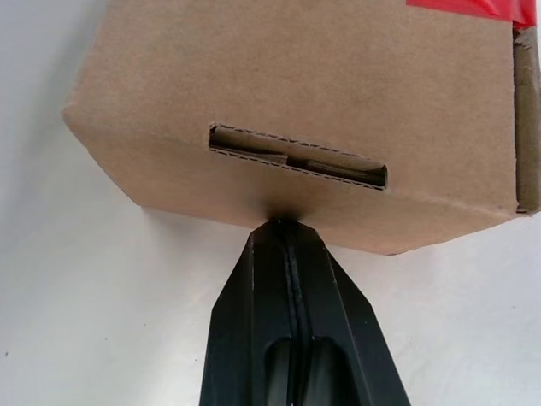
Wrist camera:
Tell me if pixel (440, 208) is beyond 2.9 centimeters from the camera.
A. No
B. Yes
B. Yes
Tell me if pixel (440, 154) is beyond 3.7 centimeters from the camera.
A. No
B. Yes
B. Yes
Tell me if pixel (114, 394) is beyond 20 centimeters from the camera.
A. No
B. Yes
A. No
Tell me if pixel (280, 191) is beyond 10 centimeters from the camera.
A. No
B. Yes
A. No
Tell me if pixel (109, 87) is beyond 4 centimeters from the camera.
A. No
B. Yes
B. Yes
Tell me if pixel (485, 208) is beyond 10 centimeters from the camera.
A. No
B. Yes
A. No
